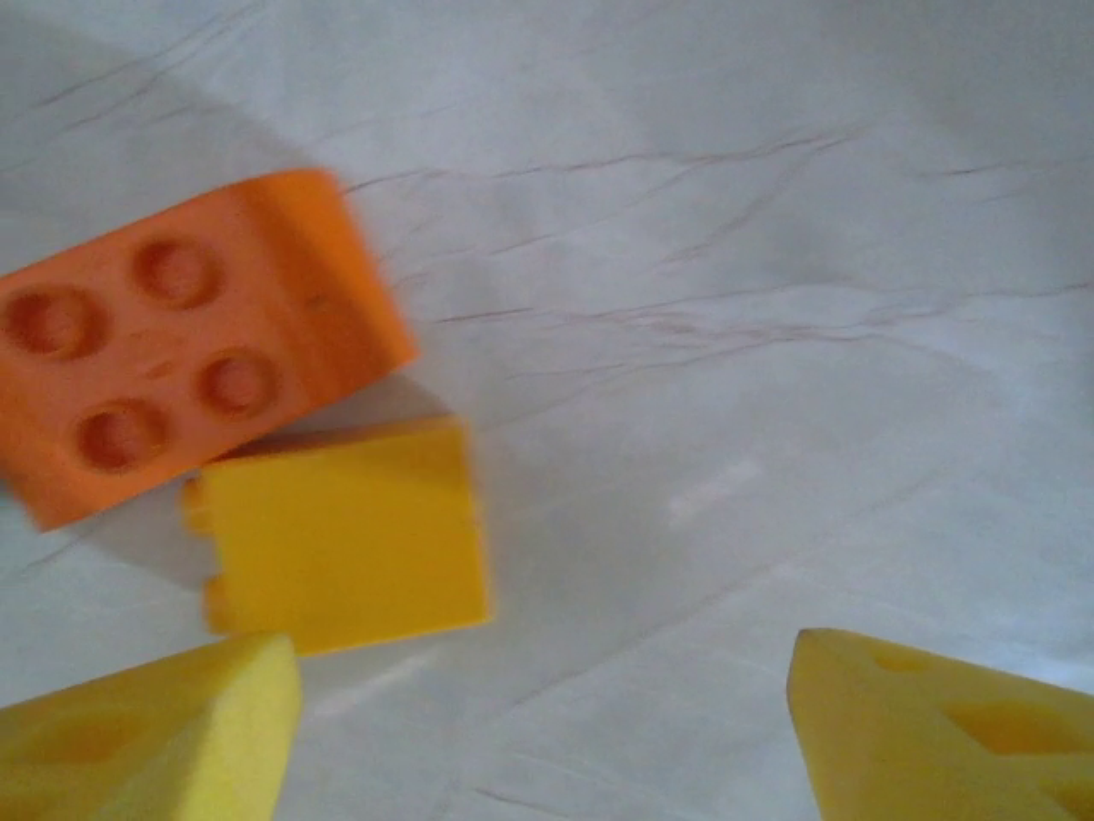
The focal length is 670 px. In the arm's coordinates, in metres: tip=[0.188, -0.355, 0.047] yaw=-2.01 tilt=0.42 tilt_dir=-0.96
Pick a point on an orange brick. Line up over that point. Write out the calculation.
Orange brick: pixel (190, 378)
Spot straight below the gripper: (507, 595)
Gap right in the image ~ -0.045 m
Gap up in the image ~ 0.041 m
Image right, in the arm's axes = (cos(yaw), sin(yaw)) = (cos(-2.01), sin(-2.01)) = (-0.425, -0.905)
Image up, in the arm's axes = (-sin(yaw), cos(yaw)) = (0.905, -0.425)
Move = gap right * image right + gap up * image up = -0.045 * (-0.425, -0.905) + 0.041 * (0.905, -0.425) = (0.056, 0.023) m
New position = tip + move = (0.188, -0.355) + (0.056, 0.023) = (0.244, -0.332) m
Distance to move = sqrt(0.056**2 + 0.023**2) = 0.061 m
Already lined up (within 0.02 m)? 0.061 >= 0.02, so no
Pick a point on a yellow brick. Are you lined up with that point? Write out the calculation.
Yellow brick: pixel (344, 536)
Spot straight below the gripper: (507, 595)
Gap right in the image ~ -0.027 m
Gap up in the image ~ 0.017 m
Image right, in the arm's axes = (cos(yaw), sin(yaw)) = (cos(-2.01), sin(-2.01)) = (-0.425, -0.905)
Image up, in the arm's axes = (-sin(yaw), cos(yaw)) = (0.905, -0.425)
Move = gap right * image right + gap up * image up = -0.027 * (-0.425, -0.905) + 0.017 * (0.905, -0.425) = (0.027, 0.017) m
New position = tip + move = (0.188, -0.355) + (0.027, 0.017) = (0.215, -0.338) m
Distance to move = sqrt(0.027**2 + 0.017**2) = 0.032 m
Lined up (within 0.02 m)? 0.032 >= 0.02, so no
